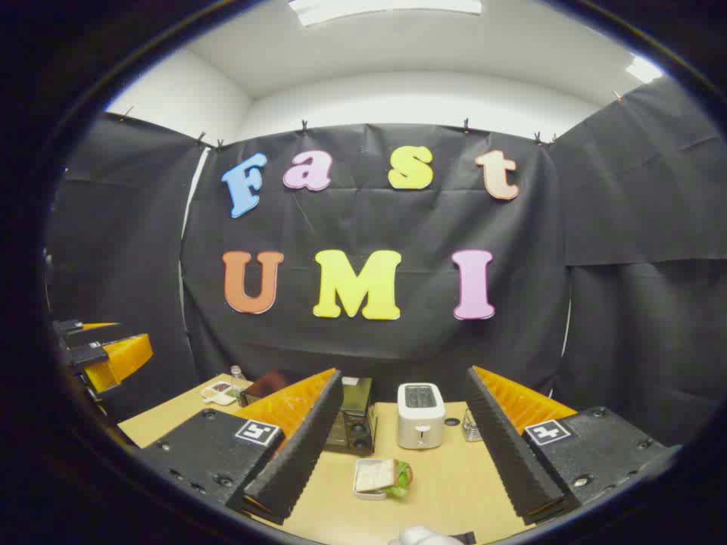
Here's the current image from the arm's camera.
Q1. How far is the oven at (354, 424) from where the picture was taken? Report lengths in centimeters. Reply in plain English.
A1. The oven at (354, 424) sits 44.6 cm from the camera.

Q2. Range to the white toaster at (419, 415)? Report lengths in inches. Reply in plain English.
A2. The white toaster at (419, 415) is at a depth of 18.4 in.

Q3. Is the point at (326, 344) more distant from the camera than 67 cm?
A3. yes

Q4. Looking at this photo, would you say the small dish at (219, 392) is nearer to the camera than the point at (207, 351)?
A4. yes

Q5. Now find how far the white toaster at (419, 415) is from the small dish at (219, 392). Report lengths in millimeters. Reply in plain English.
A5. The 3D distance between the small dish at (219, 392) and the white toaster at (419, 415) comes to 765 mm.

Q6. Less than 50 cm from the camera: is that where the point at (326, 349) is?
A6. no

